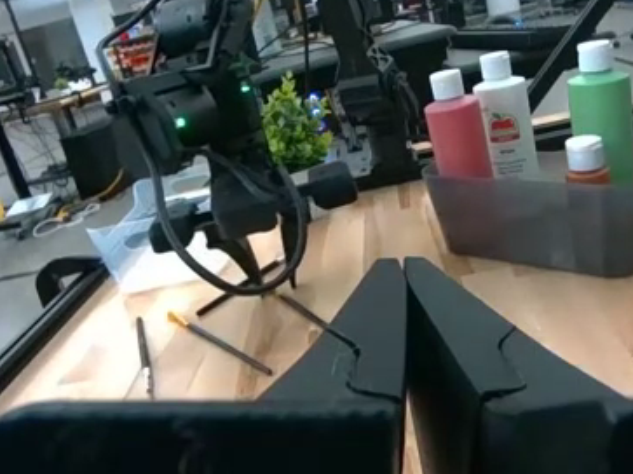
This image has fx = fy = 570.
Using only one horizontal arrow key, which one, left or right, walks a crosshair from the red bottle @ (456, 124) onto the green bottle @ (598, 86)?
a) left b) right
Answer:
b) right
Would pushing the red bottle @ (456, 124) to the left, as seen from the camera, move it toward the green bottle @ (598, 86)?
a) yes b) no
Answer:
b) no
